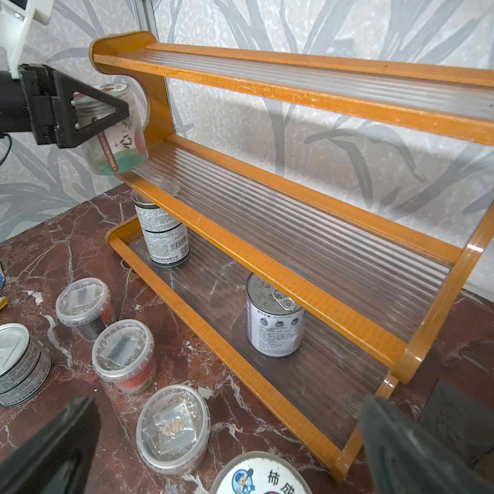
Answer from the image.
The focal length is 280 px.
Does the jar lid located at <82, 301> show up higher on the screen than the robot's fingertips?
yes
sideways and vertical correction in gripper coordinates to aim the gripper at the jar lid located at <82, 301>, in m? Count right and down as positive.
-0.206, 0.146
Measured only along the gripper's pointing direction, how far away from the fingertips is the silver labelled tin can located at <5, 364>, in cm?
17.3
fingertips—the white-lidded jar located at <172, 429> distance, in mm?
210
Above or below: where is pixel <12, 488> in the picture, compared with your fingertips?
below
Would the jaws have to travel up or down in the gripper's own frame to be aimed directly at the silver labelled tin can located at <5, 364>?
down
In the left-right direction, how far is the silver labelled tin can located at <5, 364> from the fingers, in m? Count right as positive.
-0.268
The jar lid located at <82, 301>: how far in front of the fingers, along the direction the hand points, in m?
0.252
